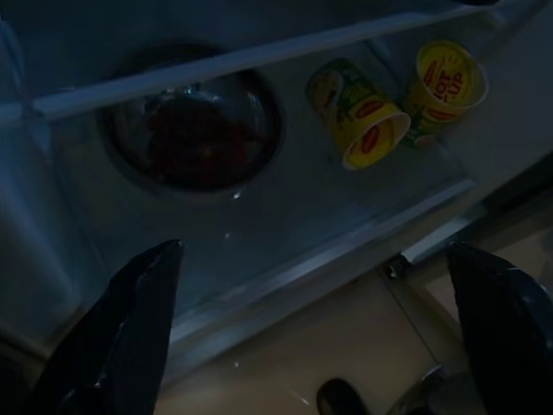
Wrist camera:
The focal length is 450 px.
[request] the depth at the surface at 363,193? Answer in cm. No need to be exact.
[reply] 54 cm.
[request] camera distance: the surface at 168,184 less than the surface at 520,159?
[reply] Yep.
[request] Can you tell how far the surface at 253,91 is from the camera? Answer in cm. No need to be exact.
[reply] 45 cm.
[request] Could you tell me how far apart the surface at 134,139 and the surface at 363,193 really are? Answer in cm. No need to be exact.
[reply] 27 cm.
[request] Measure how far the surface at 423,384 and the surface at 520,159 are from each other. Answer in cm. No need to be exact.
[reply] 28 cm.
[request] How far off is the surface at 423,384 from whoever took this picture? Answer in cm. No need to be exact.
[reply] 44 cm.
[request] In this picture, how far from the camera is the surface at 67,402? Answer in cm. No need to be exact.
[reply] 6 cm.
